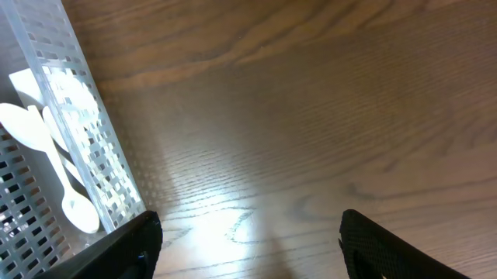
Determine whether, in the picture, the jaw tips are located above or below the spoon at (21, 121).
below

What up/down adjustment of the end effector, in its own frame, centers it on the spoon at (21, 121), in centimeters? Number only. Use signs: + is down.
2.4

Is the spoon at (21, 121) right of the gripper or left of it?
left

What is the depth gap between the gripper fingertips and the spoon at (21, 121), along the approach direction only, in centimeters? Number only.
17.9

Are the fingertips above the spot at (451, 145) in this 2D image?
no

